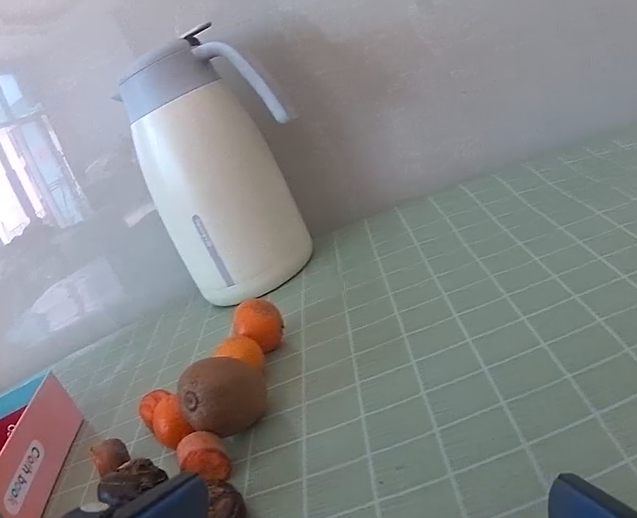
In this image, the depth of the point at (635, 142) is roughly 0.500m.
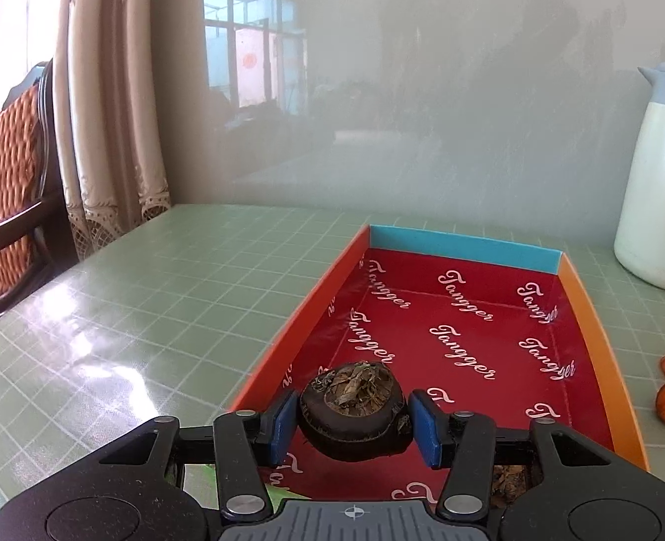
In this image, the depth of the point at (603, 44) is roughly 0.318m.
